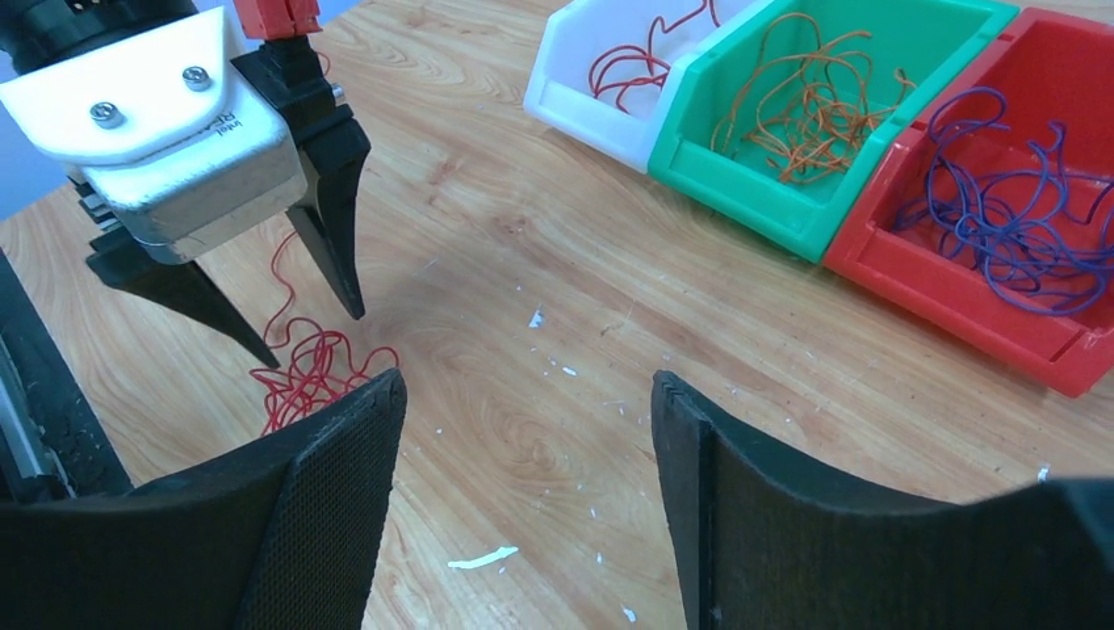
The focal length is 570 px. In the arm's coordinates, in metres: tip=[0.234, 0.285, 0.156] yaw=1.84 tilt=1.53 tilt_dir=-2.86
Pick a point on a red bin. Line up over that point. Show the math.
Red bin: at (946, 295)
Spot straight below the gripper: (589, 542)
Error right in the image ≈ 0.177 m
Error up in the image ≈ 0.091 m
Image right, in the arm's axes = (cos(yaw), sin(yaw)) = (cos(1.84), sin(1.84)) = (-0.266, 0.964)
Image up, in the arm's axes = (-sin(yaw), cos(yaw)) = (-0.964, -0.266)
Move = error right × image right + error up × image up = 0.177 × (-0.266, 0.964) + 0.091 × (-0.964, -0.266) = (-0.135, 0.146) m
New position = tip + move = (0.234, 0.285) + (-0.135, 0.146) = (0.099, 0.431) m
Length of the move = √((-0.135)² + 0.146²) = 0.199 m
Lined up to begin with (within 0.02 m)? 0.199 ≥ 0.02, so no
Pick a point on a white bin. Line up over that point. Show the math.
White bin: at (578, 99)
Spot straight below the gripper: (589, 542)
Error right in the image ≈ 0.009 m
Error up in the image ≈ 0.281 m
Image right, in the arm's axes = (cos(yaw), sin(yaw)) = (cos(1.84), sin(1.84)) = (-0.266, 0.964)
Image up, in the arm's axes = (-sin(yaw), cos(yaw)) = (-0.964, -0.266)
Move = error right × image right + error up × image up = 0.009 × (-0.266, 0.964) + 0.281 × (-0.964, -0.266) = (-0.273, -0.066) m
New position = tip + move = (0.234, 0.285) + (-0.273, -0.066) = (-0.039, 0.219) m
Length of the move = √((-0.273)² + (-0.066)²) = 0.281 m
Lined up to begin with (within 0.02 m)? 0.281 ≥ 0.02, so no
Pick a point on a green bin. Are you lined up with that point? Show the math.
Green bin: at (736, 171)
Spot straight below the gripper: (589, 542)
Error right in the image ≈ 0.097 m
Error up in the image ≈ 0.186 m
Image right, in the arm's axes = (cos(yaw), sin(yaw)) = (cos(1.84), sin(1.84)) = (-0.266, 0.964)
Image up, in the arm's axes = (-sin(yaw), cos(yaw)) = (-0.964, -0.266)
Move = error right × image right + error up × image up = 0.097 × (-0.266, 0.964) + 0.186 × (-0.964, -0.266) = (-0.205, 0.044) m
New position = tip + move = (0.234, 0.285) + (-0.205, 0.044) = (0.029, 0.329) m
Length of the move = √((-0.205)² + 0.044²) = 0.210 m
Lined up (within 0.02 m)? 0.210 ≥ 0.02, so no
